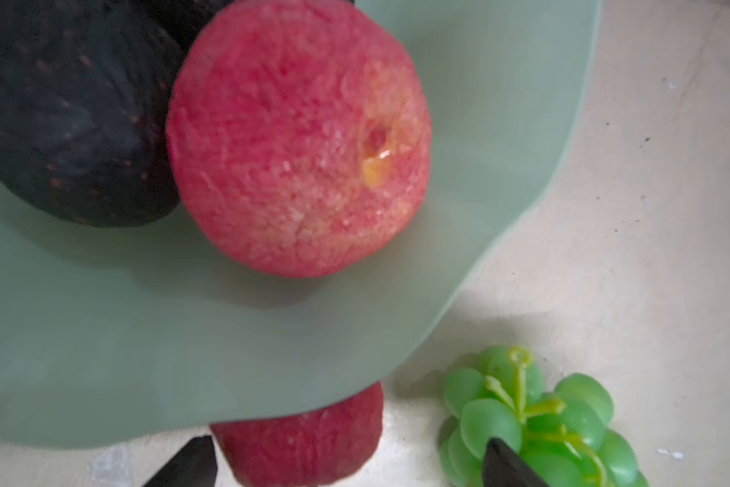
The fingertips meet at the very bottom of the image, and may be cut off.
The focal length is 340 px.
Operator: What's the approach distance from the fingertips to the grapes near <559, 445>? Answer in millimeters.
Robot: 9
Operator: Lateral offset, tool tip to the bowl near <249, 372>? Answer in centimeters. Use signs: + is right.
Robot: -2.3
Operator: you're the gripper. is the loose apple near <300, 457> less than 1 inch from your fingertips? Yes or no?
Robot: Yes
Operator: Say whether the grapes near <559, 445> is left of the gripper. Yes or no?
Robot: No
